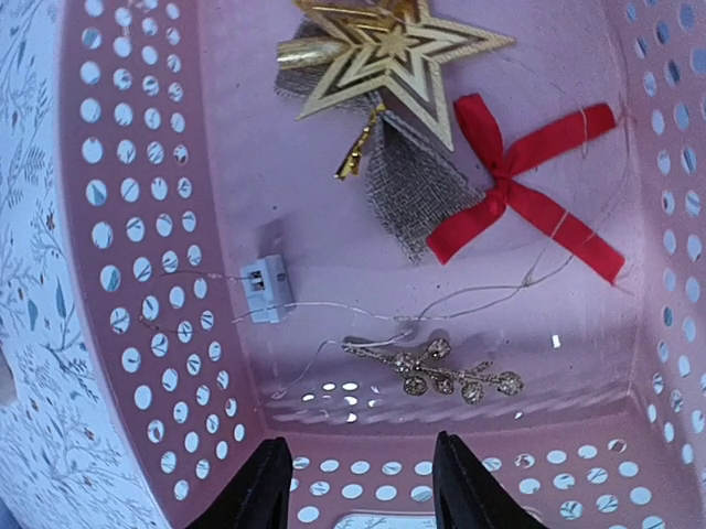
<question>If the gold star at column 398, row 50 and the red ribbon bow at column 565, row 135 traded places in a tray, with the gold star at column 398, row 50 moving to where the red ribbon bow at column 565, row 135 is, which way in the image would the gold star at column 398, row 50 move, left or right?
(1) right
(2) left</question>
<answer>1</answer>
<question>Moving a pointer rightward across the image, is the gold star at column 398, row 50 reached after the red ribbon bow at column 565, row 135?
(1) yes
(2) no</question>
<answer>2</answer>
